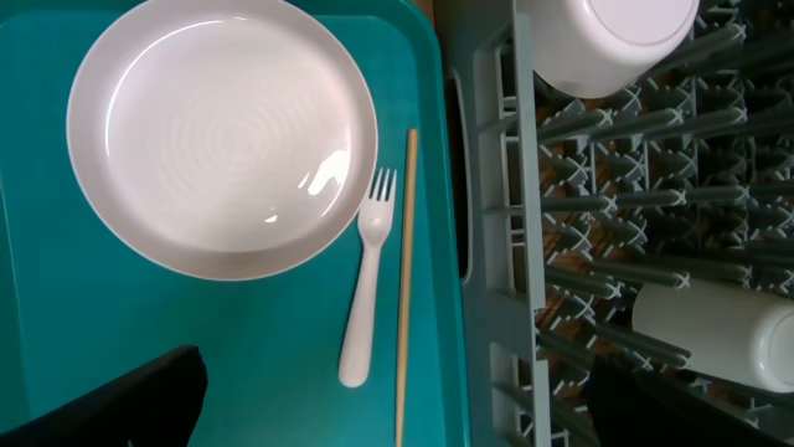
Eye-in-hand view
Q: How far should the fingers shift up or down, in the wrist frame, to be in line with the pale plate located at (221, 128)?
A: To bring the jaws onto the pale plate located at (221, 128) vertically in the wrist view, the gripper should travel 1.1 centimeters up.
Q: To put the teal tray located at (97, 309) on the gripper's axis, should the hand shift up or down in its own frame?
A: In the tool frame, the vertical direction toward the teal tray located at (97, 309) is down.
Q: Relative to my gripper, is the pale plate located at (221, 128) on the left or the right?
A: Relative to my fingers, the pale plate located at (221, 128) is on my left.
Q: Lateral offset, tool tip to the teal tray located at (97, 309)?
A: Laterally, the teal tray located at (97, 309) lies away from the gripper tips by 19.5 centimeters to the left.
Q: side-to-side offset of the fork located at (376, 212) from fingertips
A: Seen from the wrist camera, the fork located at (376, 212) is offset from the fingertips by 1.5 centimeters to the left.
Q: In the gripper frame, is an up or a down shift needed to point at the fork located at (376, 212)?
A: In the end effector's frame, pointing straight at the fork located at (376, 212) requires the gripper to move down.
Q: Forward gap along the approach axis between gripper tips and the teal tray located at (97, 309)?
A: The teal tray located at (97, 309) lies ahead of the gripper tips, along the gripper axis, by 13.7 centimeters.
